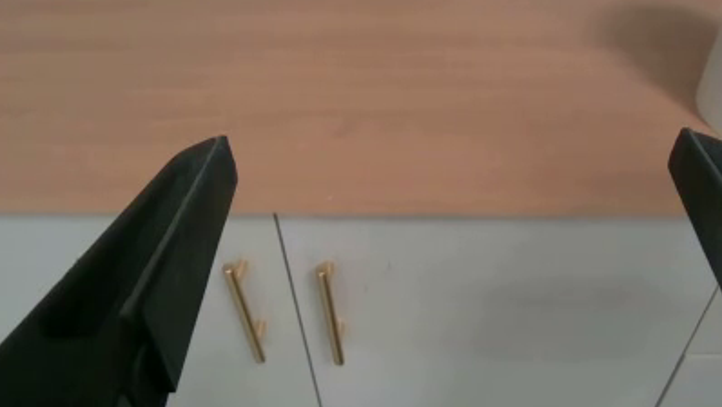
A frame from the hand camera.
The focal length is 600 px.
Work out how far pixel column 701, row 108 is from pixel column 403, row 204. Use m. 0.295
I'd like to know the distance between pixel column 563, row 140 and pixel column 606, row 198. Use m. 0.075
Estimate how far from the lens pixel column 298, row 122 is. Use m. 0.542
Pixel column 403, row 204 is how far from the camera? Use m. 0.457
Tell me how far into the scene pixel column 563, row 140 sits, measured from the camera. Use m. 0.496
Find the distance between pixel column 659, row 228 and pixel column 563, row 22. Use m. 0.295
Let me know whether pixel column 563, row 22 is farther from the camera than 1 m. no
